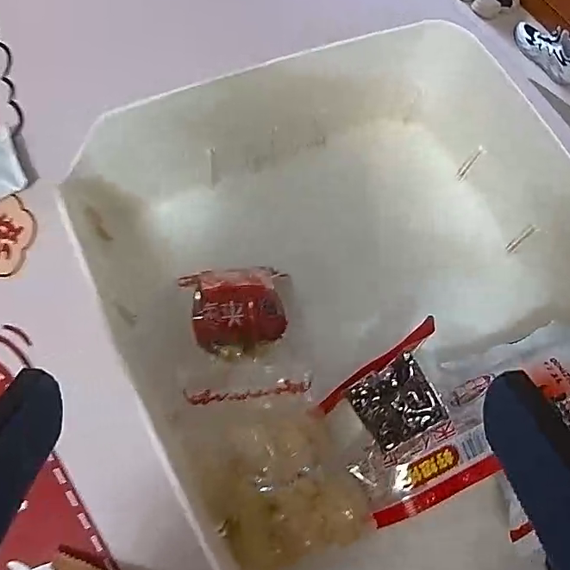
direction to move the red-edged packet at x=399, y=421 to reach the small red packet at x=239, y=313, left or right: left
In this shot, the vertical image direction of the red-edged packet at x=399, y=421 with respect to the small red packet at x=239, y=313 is down.
